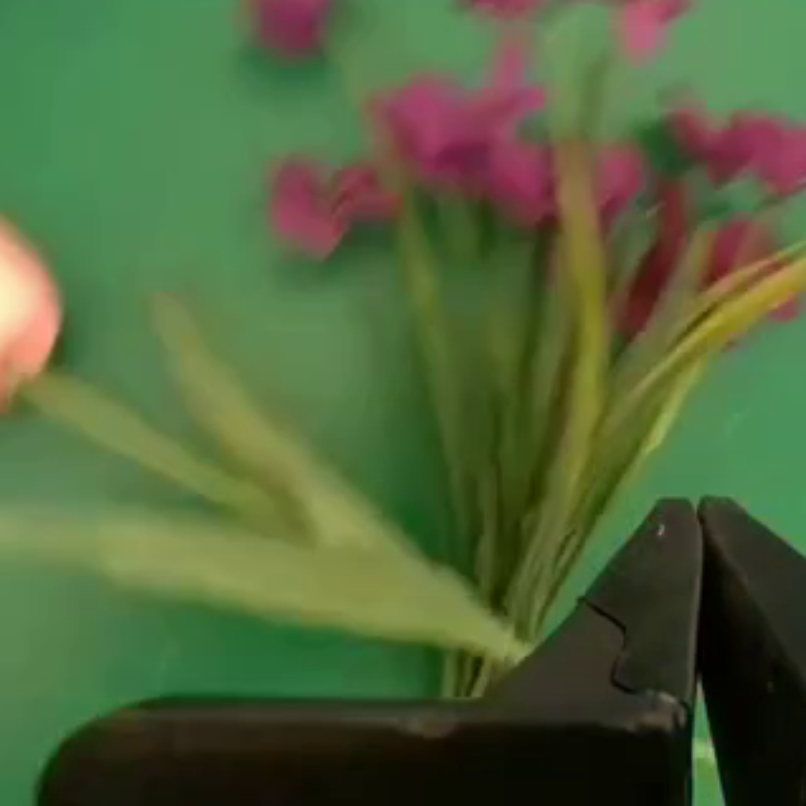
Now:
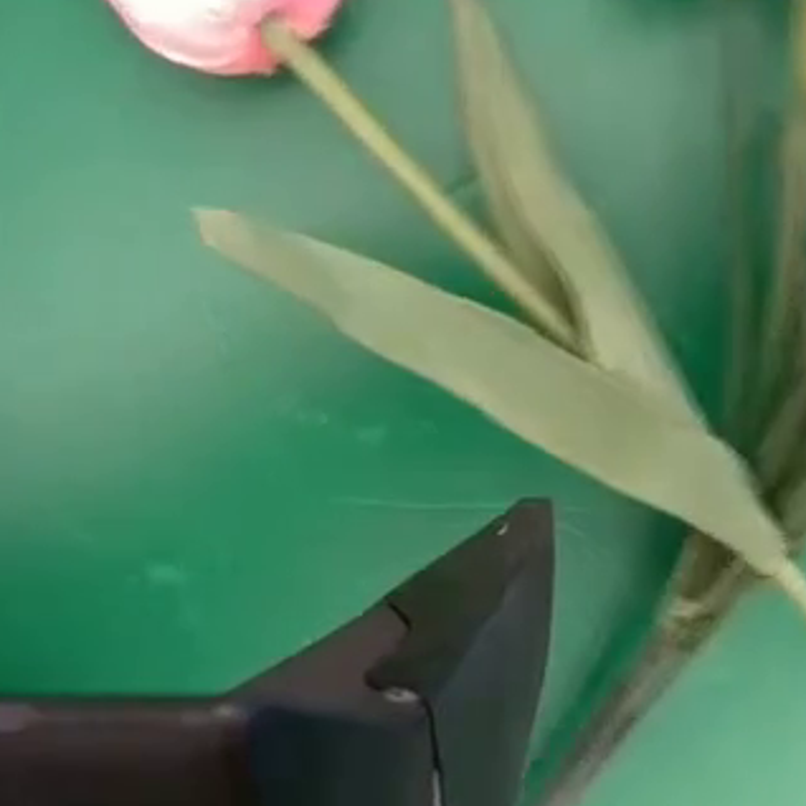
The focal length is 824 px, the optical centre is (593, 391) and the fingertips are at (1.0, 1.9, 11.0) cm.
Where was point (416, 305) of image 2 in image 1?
[171, 539]
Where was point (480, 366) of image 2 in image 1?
[235, 568]
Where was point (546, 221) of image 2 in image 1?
[262, 453]
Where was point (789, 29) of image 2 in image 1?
[405, 271]
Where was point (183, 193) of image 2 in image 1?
out of view
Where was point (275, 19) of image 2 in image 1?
[5, 361]
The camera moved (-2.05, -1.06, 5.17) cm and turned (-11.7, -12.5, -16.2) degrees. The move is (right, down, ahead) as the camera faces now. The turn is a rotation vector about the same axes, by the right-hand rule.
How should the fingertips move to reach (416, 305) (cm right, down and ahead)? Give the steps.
Same point in image 1: (171, 539)
Lens distortion: small, but there's too little parallax to triangulate reliably
Estimated depth ≈ 13.7 cm
Right of the camera = (x - centre x) * depth / focal length = (416 - 593) * 13.7 / 824 = -2.9 cm
Down from the camera = (y - centre y) * depth / focal length = (305 - 391) * 13.7 / 824 = -1.4 cm
From the fingertips = (right, down, depth) - fingertips = (-2.9, -1.4, 13.7) - (1.0, 1.9, 11.0) = (-3.9, -3.3, 2.7) cm
Is that point where the fingertips would close? no
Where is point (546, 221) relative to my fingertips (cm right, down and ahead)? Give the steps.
Same point in image 1: (262, 453)
Lens distortion: small
Corrected for the turn = (262, 453) rotated by (11.7, 12.5, 16.2) degrees = (471, 221)
Shift in x = 471 - 546 = -75 px
Pixels from centre = 471 - 593 = -122 px
Depth = (focal length * move right - pixels from centre * move ahead) / shift = (824 * (-2.05) - (-122) * 5.17) / (-75) = (-1689.2 - (-630.74)) / (-75) = -1058.46 / (-75) = 14.1 cm
Right of the camera = (x - centre x) * depth / focal length = (546 - 593) * 14.1 / 824 = -0.8 cm
Down from the camera = (y - centre y) * depth / focal length = (221 - 391) * 14.1 / 824 = -2.9 cm
From the fingertips = (right, down, depth) - fingertips = (-0.8, -2.9, 14.1) - (1.0, 1.9, 11.0) = (-1.8, -4.8, 3.1) cm
Is that point where the fingertips would close? no
